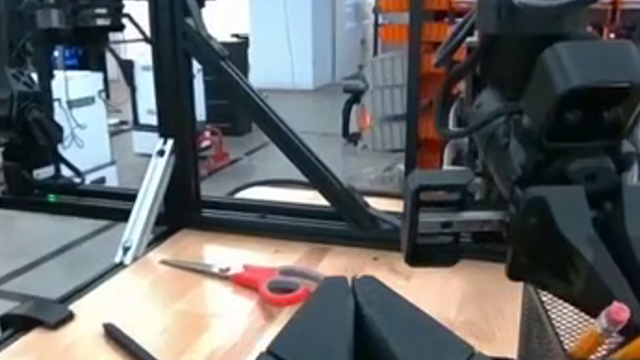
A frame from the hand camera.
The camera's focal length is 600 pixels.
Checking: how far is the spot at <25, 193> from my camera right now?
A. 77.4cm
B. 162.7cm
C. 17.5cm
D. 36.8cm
A
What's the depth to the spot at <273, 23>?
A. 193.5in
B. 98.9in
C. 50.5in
A
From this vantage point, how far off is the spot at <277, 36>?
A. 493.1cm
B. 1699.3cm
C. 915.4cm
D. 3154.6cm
A
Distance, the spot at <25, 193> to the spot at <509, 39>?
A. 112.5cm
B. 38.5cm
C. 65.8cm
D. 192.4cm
C
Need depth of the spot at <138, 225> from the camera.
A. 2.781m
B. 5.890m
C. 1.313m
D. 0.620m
D
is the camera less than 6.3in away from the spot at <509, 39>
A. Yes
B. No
B
